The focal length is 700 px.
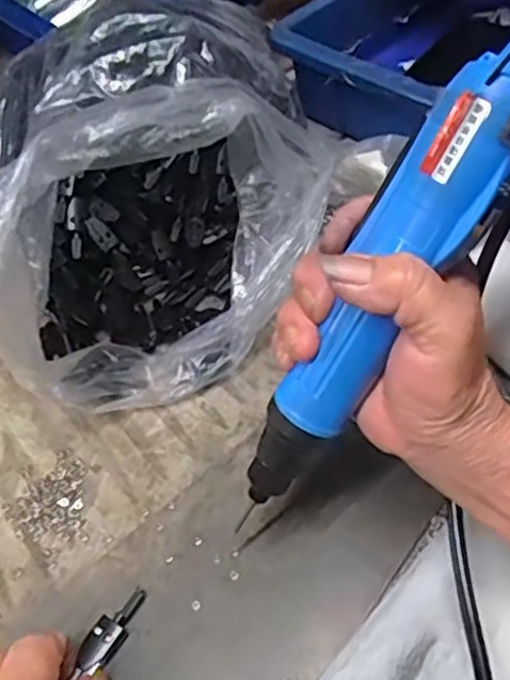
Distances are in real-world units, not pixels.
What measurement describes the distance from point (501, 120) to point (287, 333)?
0.113 meters

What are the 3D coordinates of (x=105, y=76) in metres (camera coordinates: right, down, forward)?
(-0.084, -0.147, 0.395)

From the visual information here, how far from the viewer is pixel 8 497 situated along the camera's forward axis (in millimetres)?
387

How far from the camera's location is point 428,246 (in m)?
0.250

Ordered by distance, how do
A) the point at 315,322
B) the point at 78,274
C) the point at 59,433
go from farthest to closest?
the point at 78,274 → the point at 59,433 → the point at 315,322

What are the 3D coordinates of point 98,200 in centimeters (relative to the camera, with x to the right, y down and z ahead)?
(-10.2, -9.1, 46.1)

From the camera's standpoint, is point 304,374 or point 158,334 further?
point 158,334

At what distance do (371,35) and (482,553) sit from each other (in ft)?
1.460

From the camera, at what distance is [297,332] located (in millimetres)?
280

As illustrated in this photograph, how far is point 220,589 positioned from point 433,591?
0.331 feet

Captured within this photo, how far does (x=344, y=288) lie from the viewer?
0.248m

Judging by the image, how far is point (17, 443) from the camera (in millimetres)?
409

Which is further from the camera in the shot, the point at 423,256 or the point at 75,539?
the point at 75,539

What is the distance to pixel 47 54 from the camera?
463mm

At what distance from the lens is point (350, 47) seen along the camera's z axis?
1.869ft

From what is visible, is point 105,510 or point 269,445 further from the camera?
point 105,510

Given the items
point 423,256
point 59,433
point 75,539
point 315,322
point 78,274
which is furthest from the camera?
point 78,274

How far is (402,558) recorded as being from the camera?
1.115 ft

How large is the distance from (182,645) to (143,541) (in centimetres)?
5.7

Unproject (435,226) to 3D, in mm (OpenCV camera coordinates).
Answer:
(64, -40, 247)

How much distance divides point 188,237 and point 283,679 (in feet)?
0.865

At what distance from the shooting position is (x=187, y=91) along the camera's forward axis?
0.332m

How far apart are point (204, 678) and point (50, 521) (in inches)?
4.58
